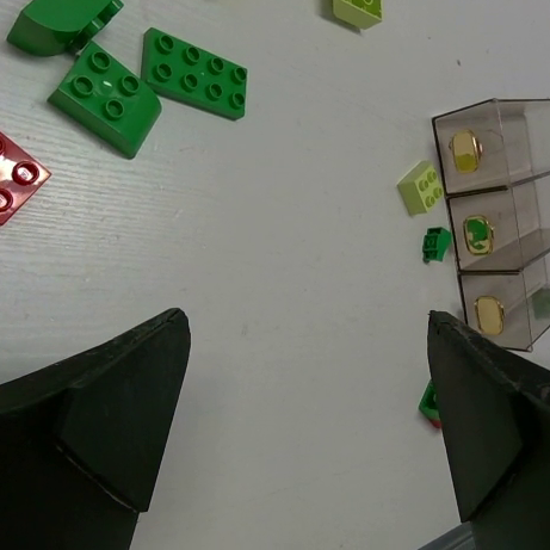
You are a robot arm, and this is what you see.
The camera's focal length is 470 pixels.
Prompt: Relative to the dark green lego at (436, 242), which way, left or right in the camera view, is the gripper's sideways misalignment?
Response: left

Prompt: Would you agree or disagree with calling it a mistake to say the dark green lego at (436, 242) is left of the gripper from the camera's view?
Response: agree

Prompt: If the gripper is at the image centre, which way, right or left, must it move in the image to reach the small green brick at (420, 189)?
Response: right

